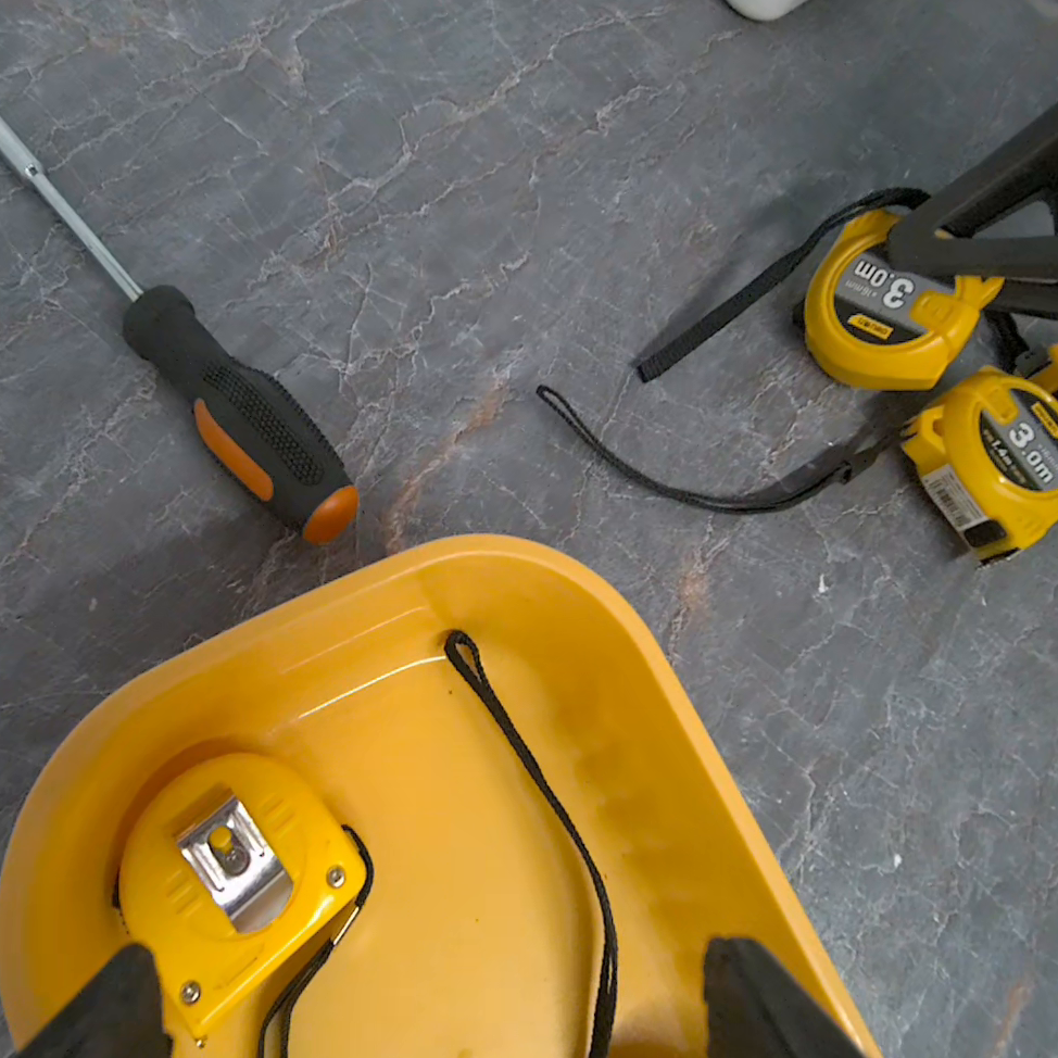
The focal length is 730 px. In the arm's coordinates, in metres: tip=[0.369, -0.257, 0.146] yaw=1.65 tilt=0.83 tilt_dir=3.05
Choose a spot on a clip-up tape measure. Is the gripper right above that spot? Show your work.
Clip-up tape measure: pixel (236, 871)
Going straight down, the gripper lands at: (351, 918)
Error right in the image ≈ -0.032 m
Error up in the image ≈ 0.013 m
Image right, in the arm's axes = (cos(yaw), sin(yaw)) = (cos(1.65), sin(1.65)) = (-0.079, 0.997)
Image up, in the arm's axes = (-sin(yaw), cos(yaw)) = (-0.997, -0.079)
Move = error right * image right + error up * image up = -0.032 * (-0.079, 0.997) + 0.013 * (-0.997, -0.079) = (-0.010, -0.033) m
New position = tip + move = (0.369, -0.257) + (-0.010, -0.033) = (0.359, -0.290) m
Length of the move = sqrt((-0.010)^2 + (-0.033)^2) = 0.034 m
Lined up (within 0.02 m)? 0.034 >= 0.02, so no
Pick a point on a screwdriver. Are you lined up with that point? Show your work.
Screwdriver: pixel (242, 430)
Going straight down, the gripper lands at: (351, 918)
Error right in the image ≈ -0.040 m
Error up in the image ≈ 0.132 m
Image right, in the arm's axes = (cos(yaw), sin(yaw)) = (cos(1.65), sin(1.65)) = (-0.079, 0.997)
Image up, in the arm's axes = (-sin(yaw), cos(yaw)) = (-0.997, -0.079)
Move = error right * image right + error up * image up = -0.040 * (-0.079, 0.997) + 0.132 * (-0.997, -0.079) = (-0.128, -0.050) m
New position = tip + move = (0.369, -0.257) + (-0.128, -0.050) = (0.241, -0.307) m
Length of the move = sqrt((-0.128)^2 + (-0.050)^2) = 0.137 m
Lined up (within 0.02 m)? 0.137 >= 0.02, so no
